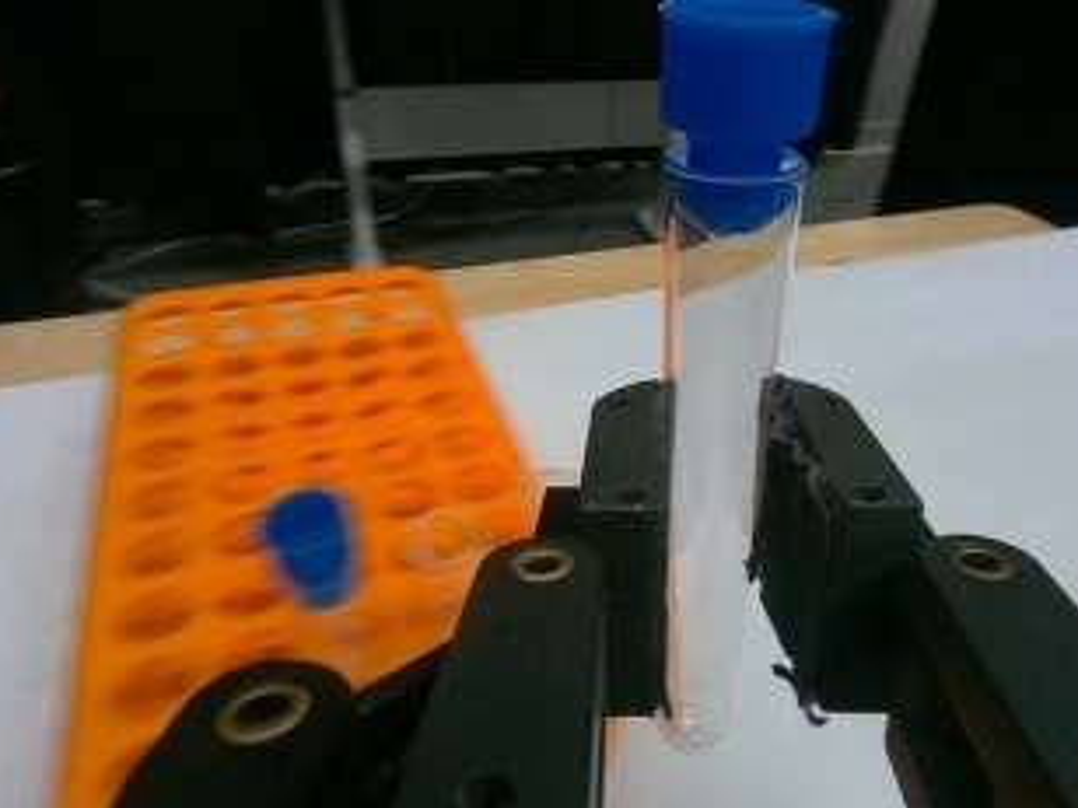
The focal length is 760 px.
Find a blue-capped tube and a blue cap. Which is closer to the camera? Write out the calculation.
Blue-capped tube: at (743, 47), depth: about 5.6 cm
Blue cap: at (306, 529), depth: about 13.6 cm
Compare the depths: 5.6 < 13.6
Answer: blue-capped tube
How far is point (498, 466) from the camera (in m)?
0.249
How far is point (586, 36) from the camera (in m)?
1.909
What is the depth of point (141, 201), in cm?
162.9
